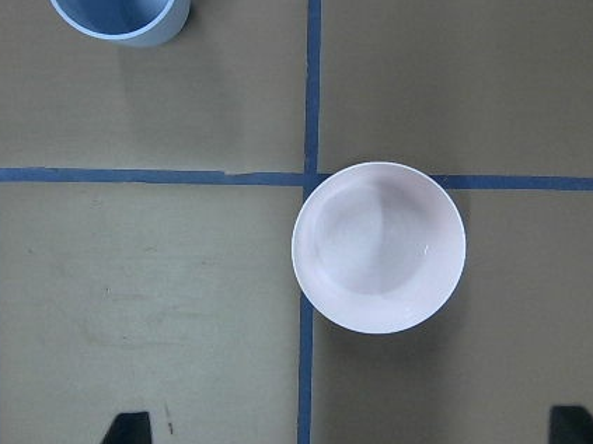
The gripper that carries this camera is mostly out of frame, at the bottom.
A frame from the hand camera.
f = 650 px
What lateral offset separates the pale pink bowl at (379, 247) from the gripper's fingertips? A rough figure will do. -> My estimate is 5 centimetres right.
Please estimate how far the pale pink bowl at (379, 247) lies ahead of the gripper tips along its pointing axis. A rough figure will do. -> Roughly 33 centimetres ahead of the tips.
